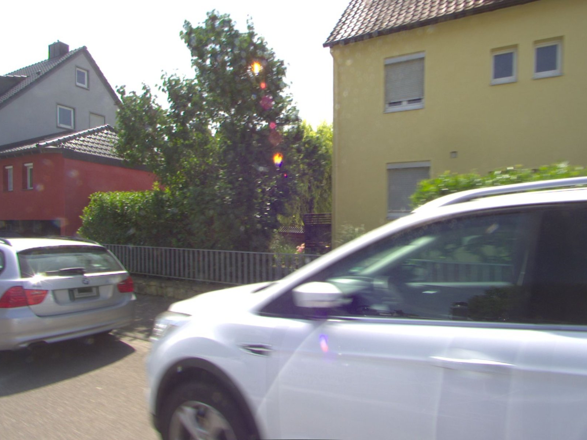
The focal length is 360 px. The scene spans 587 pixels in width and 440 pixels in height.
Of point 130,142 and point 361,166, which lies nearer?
point 130,142

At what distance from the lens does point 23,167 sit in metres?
16.8

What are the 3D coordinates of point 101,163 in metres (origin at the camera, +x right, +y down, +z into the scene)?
(-8.82, -2.51, 16.68)

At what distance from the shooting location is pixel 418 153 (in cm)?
924

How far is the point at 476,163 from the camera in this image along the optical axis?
28.4ft

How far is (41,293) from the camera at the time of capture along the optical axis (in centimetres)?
396

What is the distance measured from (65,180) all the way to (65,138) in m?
2.35

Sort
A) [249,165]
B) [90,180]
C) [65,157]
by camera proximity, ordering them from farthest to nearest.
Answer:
[90,180], [65,157], [249,165]

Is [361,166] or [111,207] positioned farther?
[361,166]

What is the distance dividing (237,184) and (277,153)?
1.02 metres

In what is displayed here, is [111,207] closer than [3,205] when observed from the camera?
Yes

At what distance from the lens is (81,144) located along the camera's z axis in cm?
1696

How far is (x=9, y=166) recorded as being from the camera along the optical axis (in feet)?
57.7

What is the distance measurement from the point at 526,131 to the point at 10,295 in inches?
384

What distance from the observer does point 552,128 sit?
26.1ft

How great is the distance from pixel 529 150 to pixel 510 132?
1.89 ft

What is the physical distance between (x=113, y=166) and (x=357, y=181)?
500 inches

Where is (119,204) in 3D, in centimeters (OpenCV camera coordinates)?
(-433, -38, 902)

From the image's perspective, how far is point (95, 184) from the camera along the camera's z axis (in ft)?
53.8

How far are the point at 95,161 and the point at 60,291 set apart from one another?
14.4 metres

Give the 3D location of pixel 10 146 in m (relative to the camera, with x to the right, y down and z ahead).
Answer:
(-14.58, -3.63, 18.72)

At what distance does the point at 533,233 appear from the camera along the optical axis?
1.37 metres

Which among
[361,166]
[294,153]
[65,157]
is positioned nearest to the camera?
[294,153]
